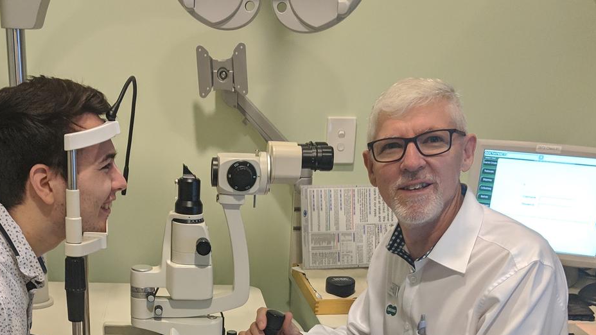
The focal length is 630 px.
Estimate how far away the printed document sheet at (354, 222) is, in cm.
211.7
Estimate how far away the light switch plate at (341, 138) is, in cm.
211.9
